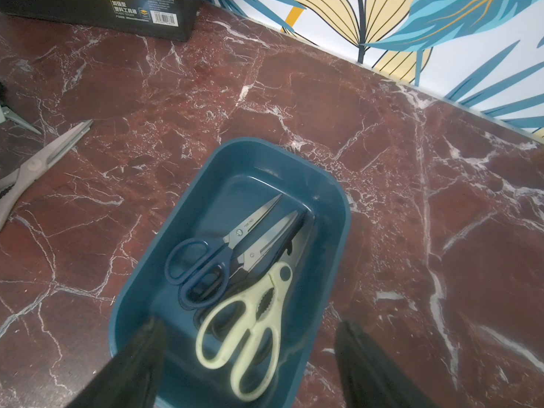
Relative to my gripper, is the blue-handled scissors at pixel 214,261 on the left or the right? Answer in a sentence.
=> In this image, the blue-handled scissors at pixel 214,261 sits on the gripper's left.
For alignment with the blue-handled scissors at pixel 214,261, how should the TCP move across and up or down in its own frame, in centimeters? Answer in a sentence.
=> The sideways and vertical offset from the gripper's axis to the blue-handled scissors at pixel 214,261 is 3.9 cm left and 9.5 cm down.
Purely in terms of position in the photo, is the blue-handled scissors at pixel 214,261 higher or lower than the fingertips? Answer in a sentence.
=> In the photo, the blue-handled scissors at pixel 214,261 appears higher than the fingertips.
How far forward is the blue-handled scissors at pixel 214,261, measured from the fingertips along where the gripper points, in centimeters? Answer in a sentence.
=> To be level with the blue-handled scissors at pixel 214,261, the gripper must still advance 14.5 cm.
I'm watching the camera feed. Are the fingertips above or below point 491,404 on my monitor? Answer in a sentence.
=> The fingertips appear above point 491,404 in the photo.
